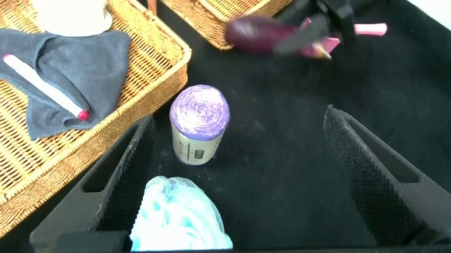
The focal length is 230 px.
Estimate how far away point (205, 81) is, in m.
0.385
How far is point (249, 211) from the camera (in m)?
0.315
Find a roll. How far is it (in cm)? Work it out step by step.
Pixel: (199, 114)
Edge pixels: (171, 124), (227, 124)
Span in pixels = 227 - 171 = 56 px
Actual span: about 5.8 cm
Depth = focal length * actual span / span in pixels = 230 * 5.8 / 56 = 23.8 cm
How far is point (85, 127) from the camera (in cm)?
30.5
